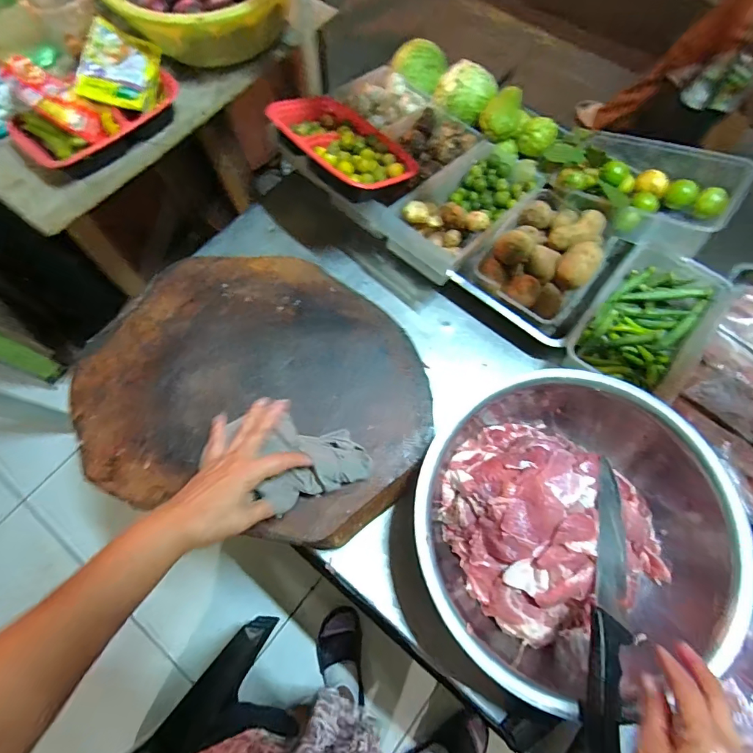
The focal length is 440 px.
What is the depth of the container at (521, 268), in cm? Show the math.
Endpoints: (587, 199), (503, 320)
Real span ≈ 23.7 cm
Span in the image = √((587 − 503)² + (320 − 199)²) = 147 px
Depth = focal length × real span ÷ span in the image = 440 × 23.7 ÷ 147 = 70.9 cm
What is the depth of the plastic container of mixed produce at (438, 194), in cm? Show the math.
Endpoints: (493, 145), (401, 259)
Real span ≈ 24.2 cm
Span in the image = √((493 − 401)² + (259 − 145)²) = 146 px
Depth = focal length × real span ÷ span in the image = 440 × 24.2 ÷ 146 = 72.9 cm
